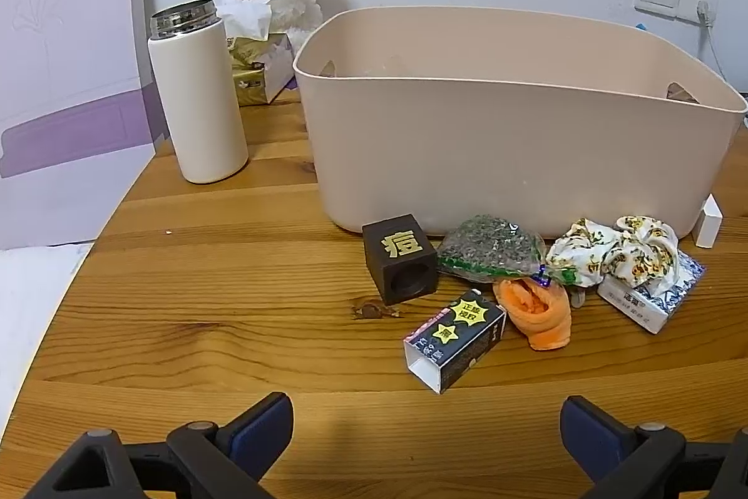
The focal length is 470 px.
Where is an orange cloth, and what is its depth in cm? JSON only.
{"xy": [537, 312], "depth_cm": 23.8}
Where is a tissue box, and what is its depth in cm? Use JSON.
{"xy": [259, 68], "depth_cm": 45.2}
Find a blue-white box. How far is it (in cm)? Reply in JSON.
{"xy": [651, 303], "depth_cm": 24.2}
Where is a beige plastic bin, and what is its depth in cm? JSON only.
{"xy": [516, 143], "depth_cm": 24.6}
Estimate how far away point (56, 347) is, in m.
0.235
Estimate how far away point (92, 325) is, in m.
0.250
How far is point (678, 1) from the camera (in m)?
0.597
